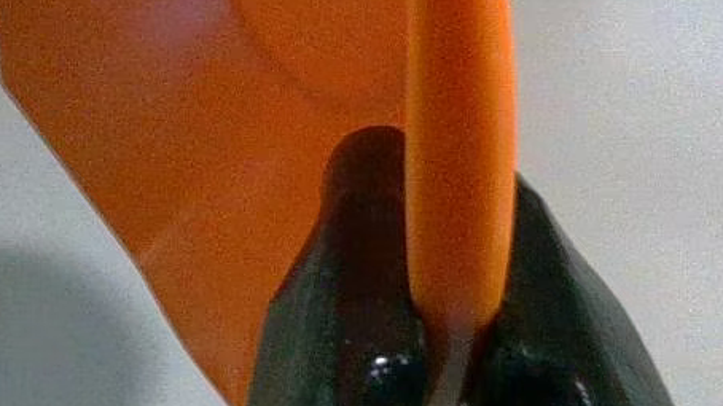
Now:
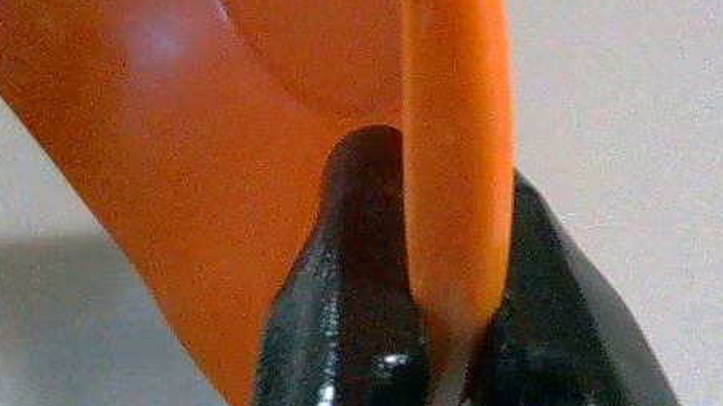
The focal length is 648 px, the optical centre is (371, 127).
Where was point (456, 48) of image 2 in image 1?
moved
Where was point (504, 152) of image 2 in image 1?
moved
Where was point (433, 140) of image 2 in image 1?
moved
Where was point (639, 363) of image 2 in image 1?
on the gripper
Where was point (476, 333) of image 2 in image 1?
on the gripper
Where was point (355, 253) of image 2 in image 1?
on the gripper
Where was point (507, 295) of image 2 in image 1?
on the gripper
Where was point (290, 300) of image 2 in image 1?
on the gripper
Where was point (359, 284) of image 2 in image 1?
on the gripper
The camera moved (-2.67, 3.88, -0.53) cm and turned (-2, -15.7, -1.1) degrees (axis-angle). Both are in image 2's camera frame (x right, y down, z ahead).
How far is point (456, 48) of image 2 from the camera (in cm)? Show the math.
In image 1: it moved, so can't triangulate
Depth by eye ≈ 5.6 cm
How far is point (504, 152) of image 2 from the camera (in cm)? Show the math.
In image 1: it moved, so can't triangulate
Depth by eye ≈ 5.8 cm
